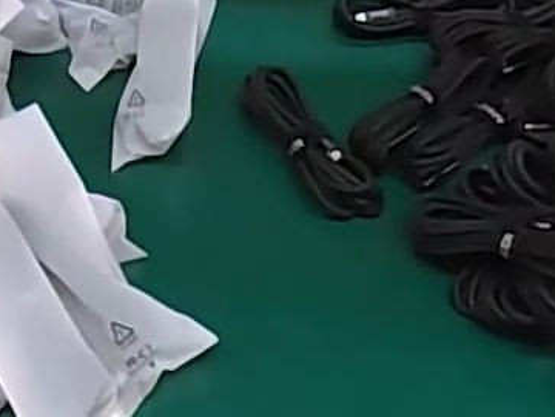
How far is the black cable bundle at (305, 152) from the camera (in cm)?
50.8
